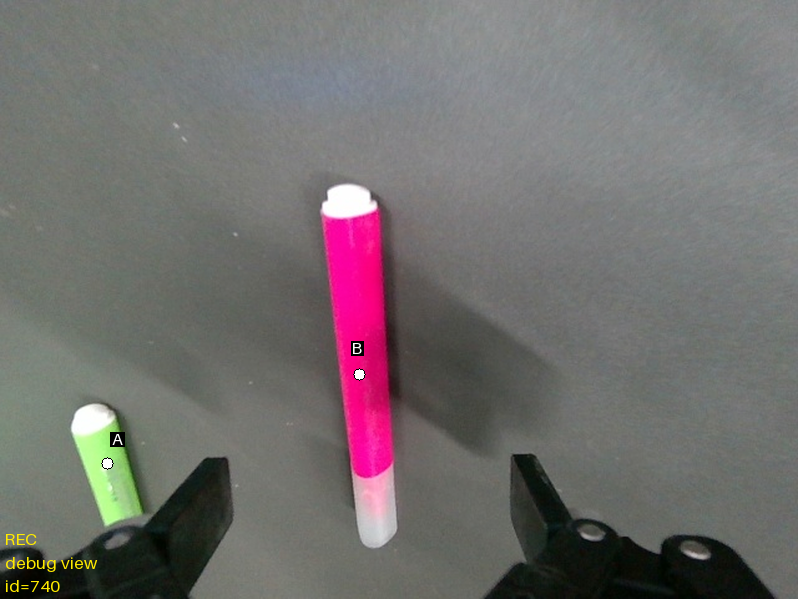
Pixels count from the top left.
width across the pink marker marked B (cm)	1.5
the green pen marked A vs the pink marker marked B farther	green pen
